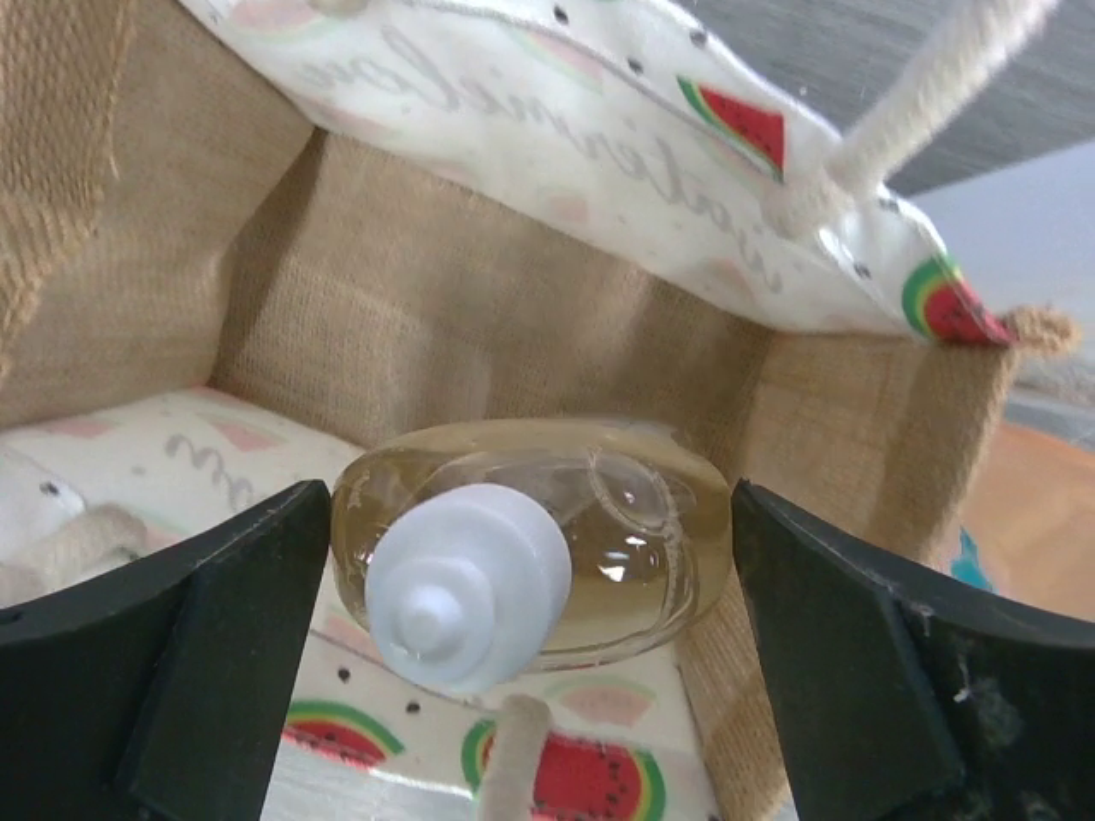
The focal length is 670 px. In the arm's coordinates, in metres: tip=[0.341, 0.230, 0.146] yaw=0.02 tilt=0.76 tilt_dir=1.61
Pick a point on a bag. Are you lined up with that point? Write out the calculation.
Bag: pixel (199, 238)
Going straight down, the gripper lands at: (528, 498)
Error right in the picture ≈ -0.101 m
Error up in the picture ≈ 0.066 m
Picture right, in the arm's axes = (cos(yaw), sin(yaw)) = (cos(0.02), sin(0.02)) = (1.000, 0.020)
Picture up, in the arm's axes = (-sin(yaw), cos(yaw)) = (-0.020, 1.000)
Move = error right * picture right + error up * picture up = -0.101 * (1.000, 0.020) + 0.066 * (-0.020, 1.000) = (-0.102, 0.064) m
Target = tip + move = (0.341, 0.230) + (-0.102, 0.064) = (0.239, 0.294) m
Distance to move = sqrt((-0.102)^2 + 0.064^2) = 0.120 m
Lined up (within 0.02 m)? 0.120 >= 0.02, so no
